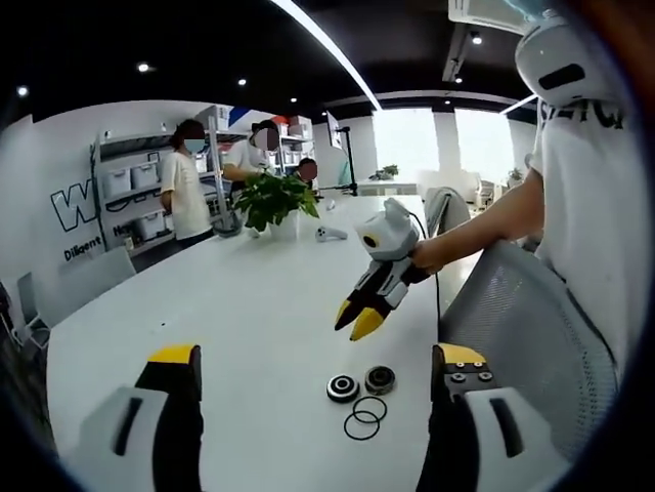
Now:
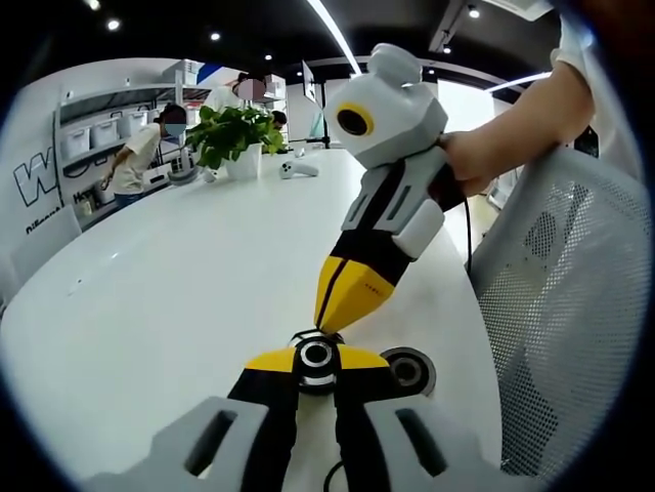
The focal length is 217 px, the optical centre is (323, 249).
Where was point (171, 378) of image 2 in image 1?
[268, 383]
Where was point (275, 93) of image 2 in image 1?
[303, 135]
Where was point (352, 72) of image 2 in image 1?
[373, 109]
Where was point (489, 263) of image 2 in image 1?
[451, 320]
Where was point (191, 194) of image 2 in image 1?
[242, 251]
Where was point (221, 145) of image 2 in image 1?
[265, 209]
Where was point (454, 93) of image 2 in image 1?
[470, 121]
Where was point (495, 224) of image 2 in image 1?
[460, 293]
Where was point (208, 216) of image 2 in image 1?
[265, 279]
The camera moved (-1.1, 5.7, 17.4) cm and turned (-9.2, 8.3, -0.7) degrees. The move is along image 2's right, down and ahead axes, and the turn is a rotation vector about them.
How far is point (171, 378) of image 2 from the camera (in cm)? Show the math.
In image 1: (268, 383)
Lens distortion: too large to triangulate
Estimated depth ~ 11.0 cm
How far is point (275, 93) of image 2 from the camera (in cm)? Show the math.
In image 1: (303, 135)
Lens distortion: too large to triangulate
Estimated depth ~ 351.9 cm
